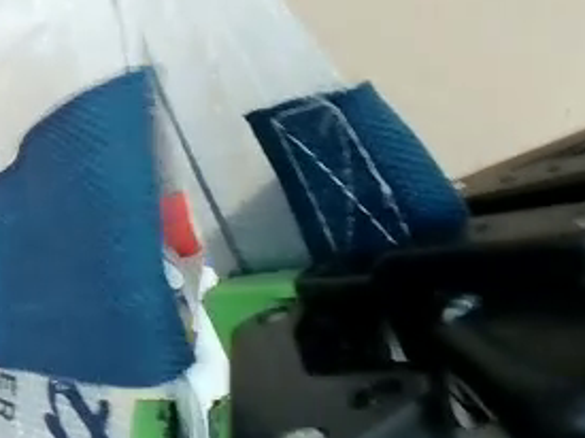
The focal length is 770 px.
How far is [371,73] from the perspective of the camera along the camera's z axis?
45.5 cm

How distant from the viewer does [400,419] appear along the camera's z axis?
2.78 inches

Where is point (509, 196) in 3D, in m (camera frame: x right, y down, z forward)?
(0.031, -0.004, 0.107)

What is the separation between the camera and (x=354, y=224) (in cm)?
10.9

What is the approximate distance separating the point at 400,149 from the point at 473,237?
0.017 m

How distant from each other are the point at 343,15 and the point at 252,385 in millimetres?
386

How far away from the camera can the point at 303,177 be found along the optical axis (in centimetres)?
11.2

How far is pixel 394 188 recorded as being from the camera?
10.4 cm

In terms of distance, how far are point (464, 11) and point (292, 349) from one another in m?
0.442

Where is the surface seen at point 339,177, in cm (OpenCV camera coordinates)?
(0.7, -0.6, 10.9)

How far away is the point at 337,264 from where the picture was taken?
10.9 centimetres

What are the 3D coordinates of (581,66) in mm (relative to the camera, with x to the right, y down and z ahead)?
(220, -118, 551)

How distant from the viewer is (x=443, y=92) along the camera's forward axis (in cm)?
48.3

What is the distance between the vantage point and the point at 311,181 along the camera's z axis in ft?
0.366

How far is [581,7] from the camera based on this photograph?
0.553m

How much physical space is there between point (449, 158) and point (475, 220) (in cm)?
39.3
